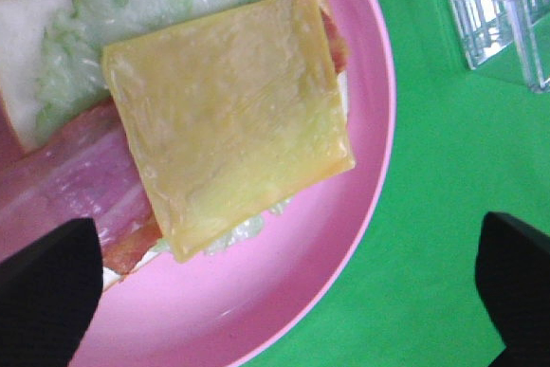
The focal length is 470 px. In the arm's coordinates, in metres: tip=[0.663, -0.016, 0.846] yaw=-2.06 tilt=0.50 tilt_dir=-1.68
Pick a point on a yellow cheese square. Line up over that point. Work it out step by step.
Yellow cheese square: pixel (229, 118)
Where the gripper would land: (197, 169)
Error right in the picture ≈ 0.014 m
Error up in the picture ≈ 0.020 m
Picture right, in the arm's axes = (cos(yaw), sin(yaw)) = (cos(-2.06), sin(-2.06)) = (-0.470, -0.883)
Picture up, in the arm's axes = (-sin(yaw), cos(yaw)) = (0.883, -0.470)
Move = error right * picture right + error up * picture up = 0.014 * (-0.470, -0.883) + 0.020 * (0.883, -0.470) = (0.011, -0.022) m
Goal = tip + move = (0.663, -0.016) + (0.011, -0.022) = (0.674, -0.038) m
Distance to move = sqrt(0.011^2 + (-0.022)^2) = 0.025 m
Lined up before moving (within 0.02 m)? 0.025 >= 0.02, so no
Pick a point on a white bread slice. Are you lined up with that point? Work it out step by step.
White bread slice: pixel (11, 43)
Where the gripper would land: (197, 169)
Error right in the picture ≈ -0.061 m
Error up in the picture ≈ 0.049 m
Picture right, in the arm's axes = (cos(yaw), sin(yaw)) = (cos(-2.06), sin(-2.06)) = (-0.470, -0.883)
Picture up, in the arm's axes = (-sin(yaw), cos(yaw)) = (0.883, -0.470)
Move = error right * picture right + error up * picture up = -0.061 * (-0.470, -0.883) + 0.049 * (0.883, -0.470) = (0.072, 0.031) m
Goal = tip + move = (0.663, -0.016) + (0.072, 0.031) = (0.735, 0.015) m
Distance to move = sqrt(0.072^2 + 0.031^2) = 0.078 m
Lined up (within 0.02 m)? 0.078 >= 0.02, so no
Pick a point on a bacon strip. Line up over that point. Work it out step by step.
Bacon strip: pixel (74, 179)
Where the gripper would land: (197, 169)
Error right in the picture ≈ -0.044 m
Error up in the picture ≈ 0.000 m
Picture right, in the arm's axes = (cos(yaw), sin(yaw)) = (cos(-2.06), sin(-2.06)) = (-0.470, -0.883)
Picture up, in the arm's axes = (-sin(yaw), cos(yaw)) = (0.883, -0.470)
Move = error right * picture right + error up * picture up = -0.044 * (-0.470, -0.883) + 0.000 * (0.883, -0.470) = (0.021, 0.039) m
Goal = tip + move = (0.663, -0.016) + (0.021, 0.039) = (0.684, 0.023) m
Distance to move = sqrt(0.021^2 + 0.039^2) = 0.044 m
Lined up before moving (within 0.02 m)? 0.044 >= 0.02, so no
